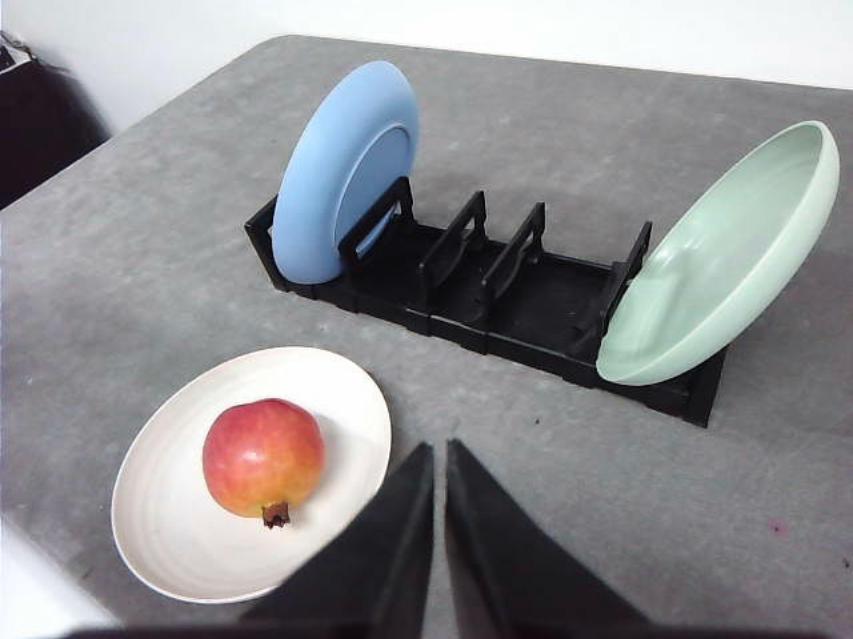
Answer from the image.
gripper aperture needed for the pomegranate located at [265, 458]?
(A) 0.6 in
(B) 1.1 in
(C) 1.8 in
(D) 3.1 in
(D)
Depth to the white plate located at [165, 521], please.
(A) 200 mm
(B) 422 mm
(B)
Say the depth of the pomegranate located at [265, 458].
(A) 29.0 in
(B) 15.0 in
(B)
